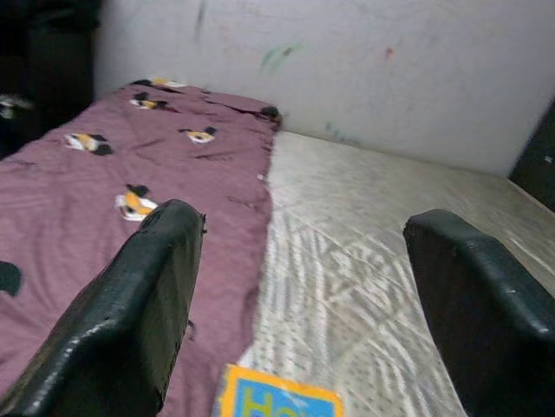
Range to the spot at 25,265? In centimetres, please. Its depth is about 54.9 cm.
depth from camera for the spot at 82,188
In centimetres, please. The spot at 82,188 sits about 76.6 cm away.
Checking: how far is the spot at 264,311 from my camera right now? In centimetres, please. Approximately 59.9 cm.
